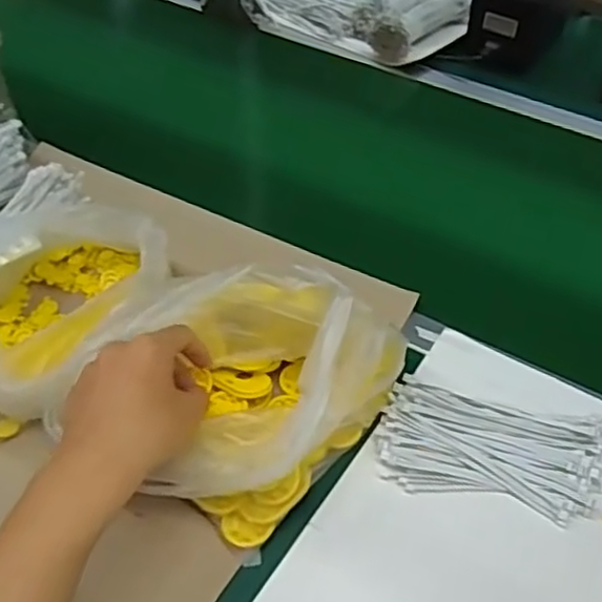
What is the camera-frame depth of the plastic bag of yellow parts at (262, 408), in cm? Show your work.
Opposite edges: (338, 283), (141, 493)
Physical span across the line of sight ≈ 21.2 cm
Apparent span = √((338 − 141)² + (493 − 283)²) = 288 px
Focal length ≈ 700 px
Depth = focal length × physical span / apparent span = 700 × 21.2 / 288 = 51.5 cm
